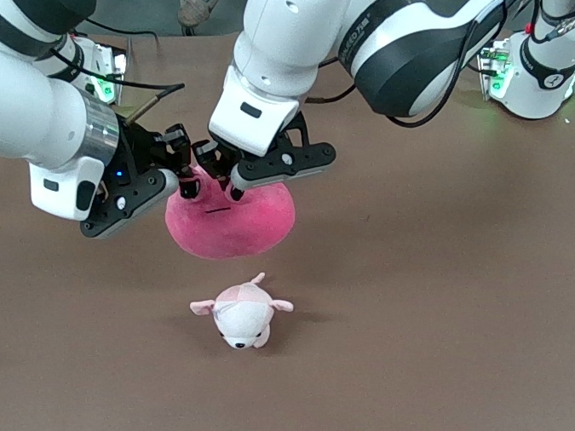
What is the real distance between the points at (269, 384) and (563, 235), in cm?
68.5
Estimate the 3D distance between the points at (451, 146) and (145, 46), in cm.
77.4
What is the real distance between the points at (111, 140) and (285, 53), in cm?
19.7
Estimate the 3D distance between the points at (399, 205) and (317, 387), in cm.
43.3
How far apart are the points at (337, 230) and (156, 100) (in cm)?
53.8
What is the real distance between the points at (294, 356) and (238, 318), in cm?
20.0
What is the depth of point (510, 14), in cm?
53.9
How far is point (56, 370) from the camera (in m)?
1.095
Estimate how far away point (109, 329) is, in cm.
112.1
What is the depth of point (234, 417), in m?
1.054
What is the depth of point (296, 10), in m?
0.462
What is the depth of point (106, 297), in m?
1.145
